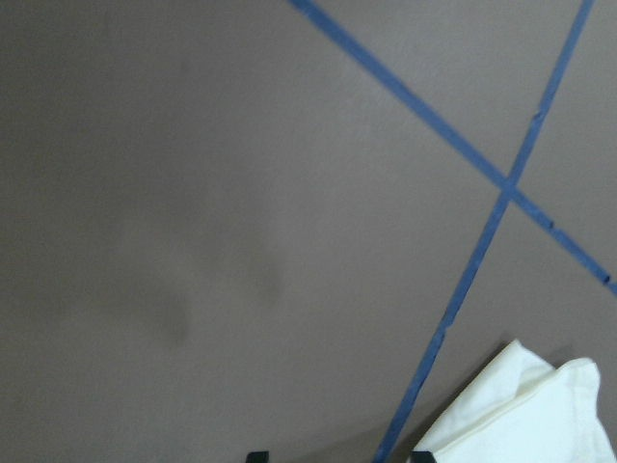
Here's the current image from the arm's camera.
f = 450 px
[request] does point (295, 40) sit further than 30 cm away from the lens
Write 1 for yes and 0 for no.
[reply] 0
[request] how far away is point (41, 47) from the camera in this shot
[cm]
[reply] 17
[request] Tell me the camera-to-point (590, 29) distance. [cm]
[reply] 29
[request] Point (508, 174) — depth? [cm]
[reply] 27
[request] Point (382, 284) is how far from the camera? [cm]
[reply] 25
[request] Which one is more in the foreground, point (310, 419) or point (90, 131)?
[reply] point (90, 131)
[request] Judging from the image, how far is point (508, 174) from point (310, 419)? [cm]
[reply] 18
